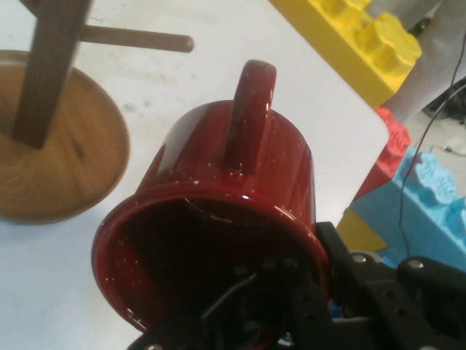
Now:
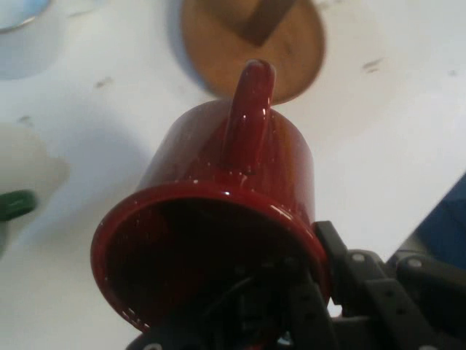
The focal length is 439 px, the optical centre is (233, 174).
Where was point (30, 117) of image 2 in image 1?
out of view
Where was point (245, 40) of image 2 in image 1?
[16, 140]
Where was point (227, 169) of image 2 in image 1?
moved
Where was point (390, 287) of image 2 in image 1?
on the gripper
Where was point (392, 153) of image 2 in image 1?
hidden
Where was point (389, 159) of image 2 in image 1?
hidden
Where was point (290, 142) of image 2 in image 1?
moved
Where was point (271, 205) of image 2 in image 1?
moved
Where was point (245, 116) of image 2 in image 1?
moved
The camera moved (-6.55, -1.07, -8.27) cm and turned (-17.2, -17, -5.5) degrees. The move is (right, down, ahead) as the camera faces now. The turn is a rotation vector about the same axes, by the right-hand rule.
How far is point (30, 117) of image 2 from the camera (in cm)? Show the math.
In image 1: out of view, so can't triangulate
Depth ≈ 38.2 cm
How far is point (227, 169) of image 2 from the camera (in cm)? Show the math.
In image 1: it moved, so can't triangulate
Depth ≈ 14.5 cm
